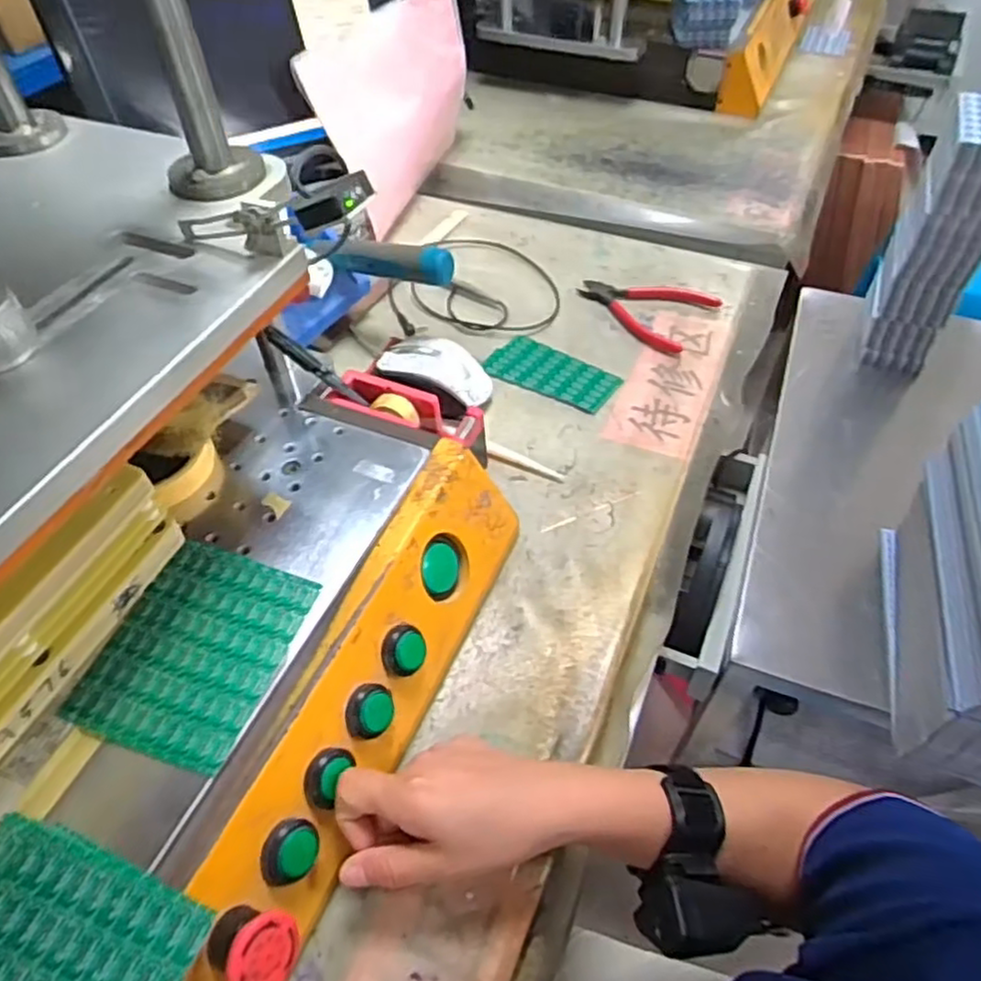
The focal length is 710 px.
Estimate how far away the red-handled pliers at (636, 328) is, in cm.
75.0
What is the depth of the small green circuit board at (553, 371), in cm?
69.2
